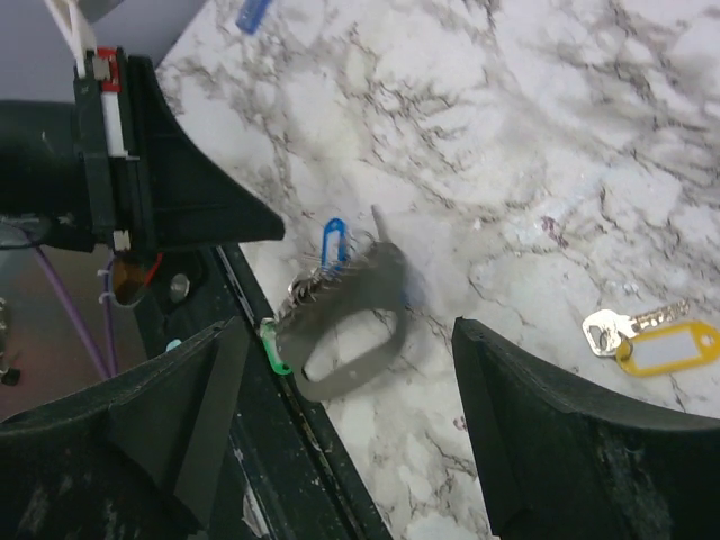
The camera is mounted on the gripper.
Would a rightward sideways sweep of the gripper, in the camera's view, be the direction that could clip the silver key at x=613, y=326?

yes

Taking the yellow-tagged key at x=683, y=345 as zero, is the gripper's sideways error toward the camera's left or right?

left

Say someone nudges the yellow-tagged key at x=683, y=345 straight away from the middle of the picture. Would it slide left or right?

right

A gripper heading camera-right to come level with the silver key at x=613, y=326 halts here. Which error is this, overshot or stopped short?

stopped short

